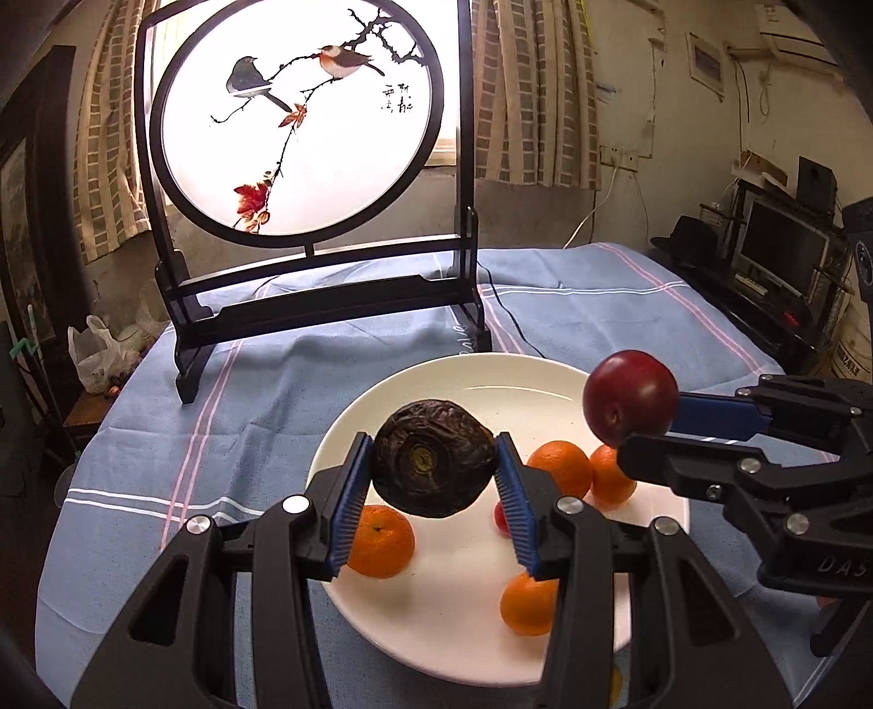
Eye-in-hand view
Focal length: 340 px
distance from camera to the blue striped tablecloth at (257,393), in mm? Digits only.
299
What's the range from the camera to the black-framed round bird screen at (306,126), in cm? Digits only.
24.5
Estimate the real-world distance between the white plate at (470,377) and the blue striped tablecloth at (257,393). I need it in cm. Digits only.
20.7
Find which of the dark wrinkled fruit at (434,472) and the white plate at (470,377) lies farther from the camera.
white plate
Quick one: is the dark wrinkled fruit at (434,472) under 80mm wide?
yes
